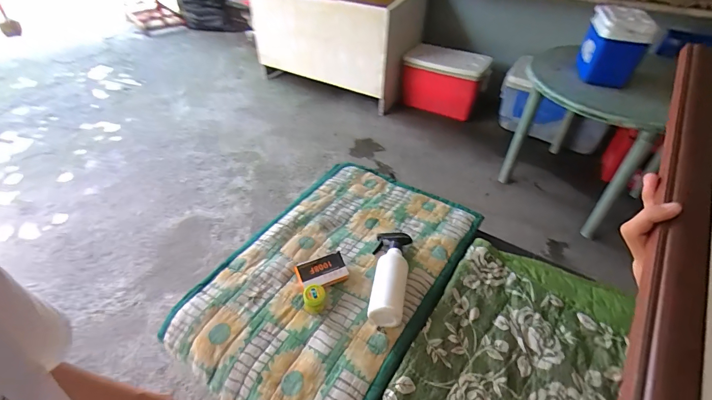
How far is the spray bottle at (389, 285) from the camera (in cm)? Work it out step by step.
Edges: (394, 232), (382, 327)
Physical size ~ 21.3 cm
Size in pixels = sqrt((394 - 382)**2 + (327 - 232)**2) = 96 px
Focal length ~ 370 px
Distance from the camera = focal length * physical size / size in pixels = 370 * 21.3 / 96 = 82.1 cm
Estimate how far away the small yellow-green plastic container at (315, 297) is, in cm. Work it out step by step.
Edges: (314, 284), (314, 313)
Physical size ~ 6.0 cm
Size in pixels = 313 - 284 = 29 px
Distance from the camera = focal length * physical size / size in pixels = 370 * 6.0 / 29 = 76.6 cm
